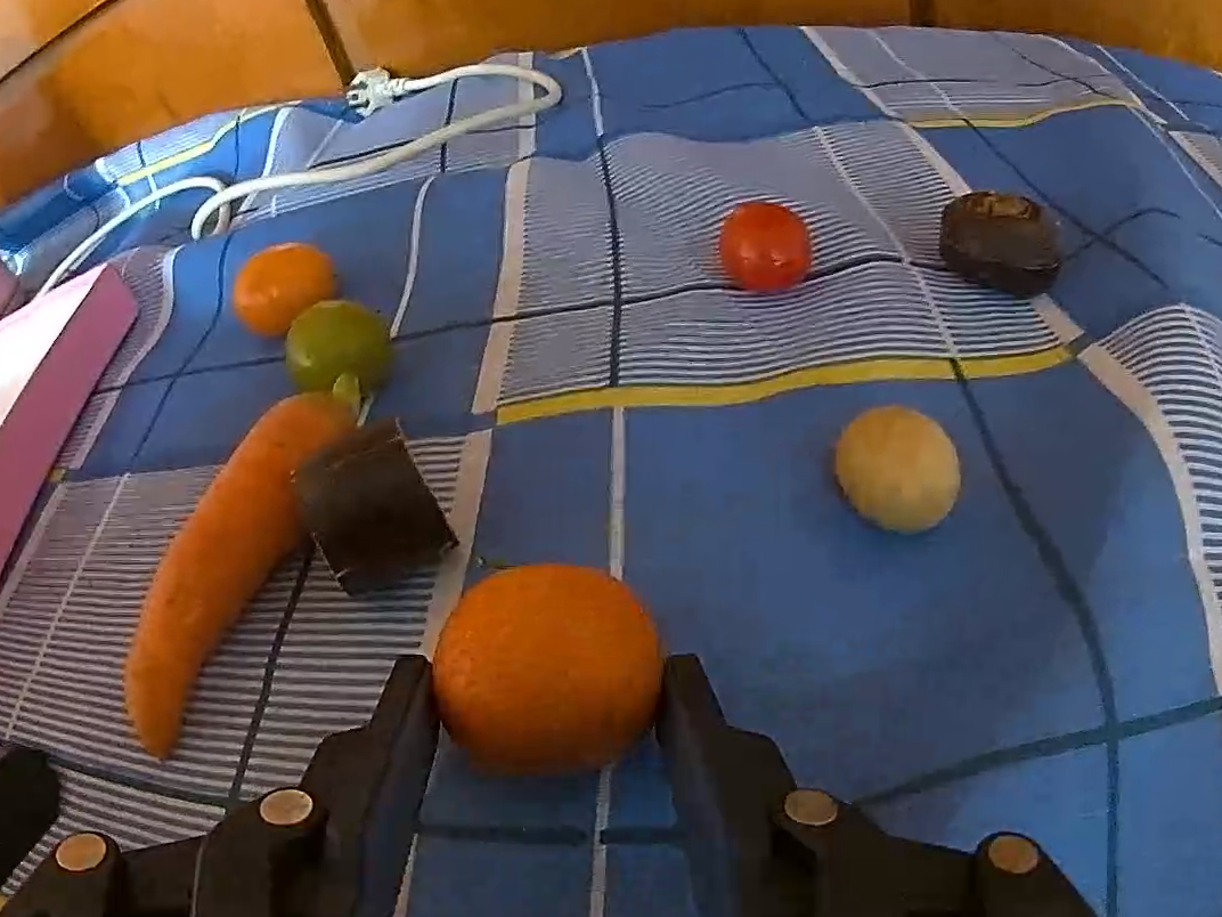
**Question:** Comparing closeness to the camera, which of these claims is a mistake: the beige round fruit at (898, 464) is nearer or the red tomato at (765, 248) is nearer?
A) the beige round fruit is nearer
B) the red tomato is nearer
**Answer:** B

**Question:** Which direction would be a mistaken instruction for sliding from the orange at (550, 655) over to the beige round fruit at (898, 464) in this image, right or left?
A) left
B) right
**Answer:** A

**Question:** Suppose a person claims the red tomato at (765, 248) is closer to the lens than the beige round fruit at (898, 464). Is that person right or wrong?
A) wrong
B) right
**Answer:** A

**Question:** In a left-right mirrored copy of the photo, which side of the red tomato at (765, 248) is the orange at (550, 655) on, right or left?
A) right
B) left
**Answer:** A

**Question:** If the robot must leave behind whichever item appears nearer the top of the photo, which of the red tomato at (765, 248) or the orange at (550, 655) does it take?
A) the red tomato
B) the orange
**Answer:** B

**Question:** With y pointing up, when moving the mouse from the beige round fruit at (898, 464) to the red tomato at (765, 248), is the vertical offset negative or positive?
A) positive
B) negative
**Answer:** A

